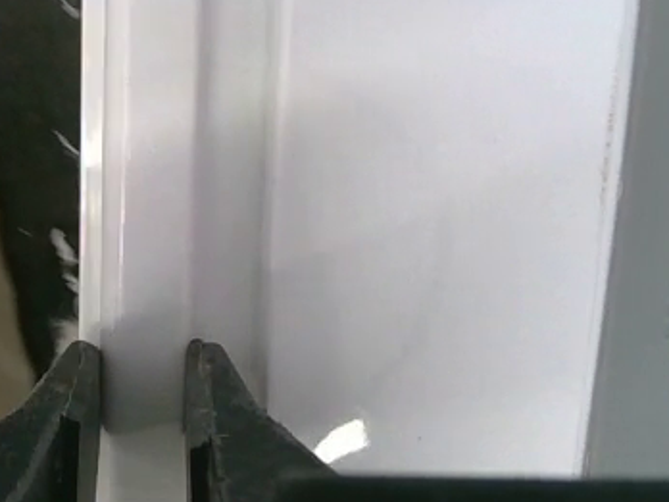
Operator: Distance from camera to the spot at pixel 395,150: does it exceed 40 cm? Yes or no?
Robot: no
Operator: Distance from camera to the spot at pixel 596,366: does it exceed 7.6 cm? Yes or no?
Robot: yes
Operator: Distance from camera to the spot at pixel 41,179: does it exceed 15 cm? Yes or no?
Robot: yes
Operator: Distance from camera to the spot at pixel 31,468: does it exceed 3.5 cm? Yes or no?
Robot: yes
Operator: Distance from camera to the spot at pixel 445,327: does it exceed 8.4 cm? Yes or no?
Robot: yes
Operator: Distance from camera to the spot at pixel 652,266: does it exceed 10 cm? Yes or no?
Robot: yes
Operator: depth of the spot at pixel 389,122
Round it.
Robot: 16 cm
